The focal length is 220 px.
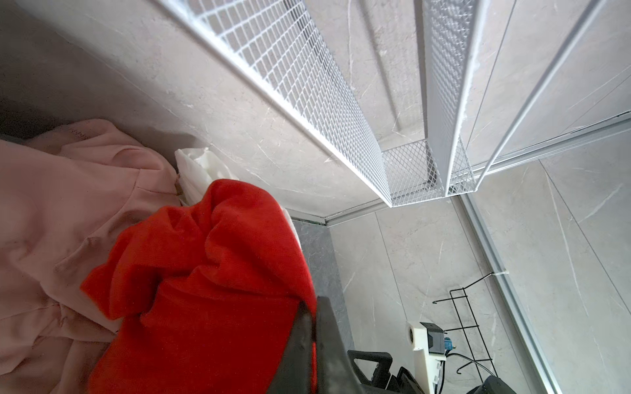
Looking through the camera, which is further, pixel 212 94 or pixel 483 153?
pixel 483 153

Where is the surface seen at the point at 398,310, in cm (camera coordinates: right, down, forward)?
(27.8, 38.2, 73.5)

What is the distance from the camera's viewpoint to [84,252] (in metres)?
0.188

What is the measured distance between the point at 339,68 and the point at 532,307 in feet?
2.564

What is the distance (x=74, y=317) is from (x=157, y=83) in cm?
21.2

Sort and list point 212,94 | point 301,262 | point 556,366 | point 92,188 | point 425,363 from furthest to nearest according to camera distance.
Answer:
point 556,366 → point 425,363 → point 212,94 → point 92,188 → point 301,262

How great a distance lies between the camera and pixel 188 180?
0.225m

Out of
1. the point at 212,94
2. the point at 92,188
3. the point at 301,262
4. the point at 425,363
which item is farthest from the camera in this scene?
the point at 425,363

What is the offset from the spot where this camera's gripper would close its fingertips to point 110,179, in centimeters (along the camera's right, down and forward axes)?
(-18.2, -5.8, 10.3)

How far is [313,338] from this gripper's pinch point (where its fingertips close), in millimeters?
17

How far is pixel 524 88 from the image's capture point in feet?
1.189

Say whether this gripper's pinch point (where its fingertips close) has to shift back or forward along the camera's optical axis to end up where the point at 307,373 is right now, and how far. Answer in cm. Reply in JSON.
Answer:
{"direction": "back", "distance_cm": 3.3}

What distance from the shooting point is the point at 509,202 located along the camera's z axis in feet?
2.176

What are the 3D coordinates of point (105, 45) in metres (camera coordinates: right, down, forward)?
(-0.175, -0.111, 0.184)

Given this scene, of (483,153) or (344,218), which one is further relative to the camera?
(344,218)

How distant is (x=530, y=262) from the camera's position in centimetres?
61.5

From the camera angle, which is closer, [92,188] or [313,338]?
[313,338]

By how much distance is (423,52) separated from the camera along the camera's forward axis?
246mm

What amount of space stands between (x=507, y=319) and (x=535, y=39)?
0.665 meters

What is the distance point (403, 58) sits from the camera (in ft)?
0.829

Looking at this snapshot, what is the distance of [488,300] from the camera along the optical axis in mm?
636

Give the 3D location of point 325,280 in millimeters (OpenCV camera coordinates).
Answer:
(32, 272, 693)

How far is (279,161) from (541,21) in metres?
0.383

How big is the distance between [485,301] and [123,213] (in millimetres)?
849

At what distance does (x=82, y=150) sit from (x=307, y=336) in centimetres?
26.0

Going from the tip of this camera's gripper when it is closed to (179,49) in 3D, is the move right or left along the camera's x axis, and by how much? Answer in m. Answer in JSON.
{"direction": "left", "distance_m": 0.120}

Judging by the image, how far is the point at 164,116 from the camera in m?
0.258
